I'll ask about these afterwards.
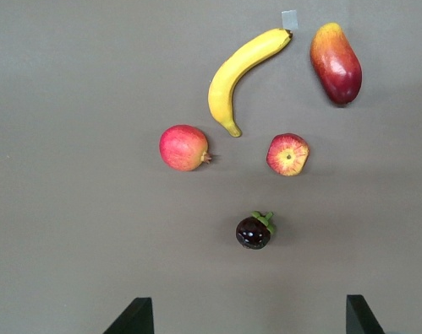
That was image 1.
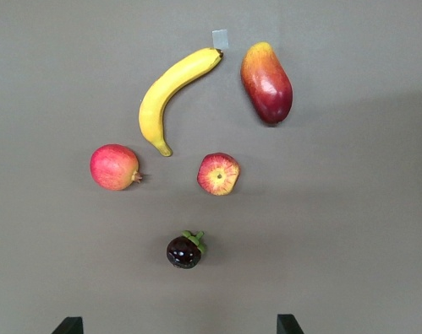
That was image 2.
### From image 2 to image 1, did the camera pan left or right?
left

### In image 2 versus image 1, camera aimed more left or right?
right

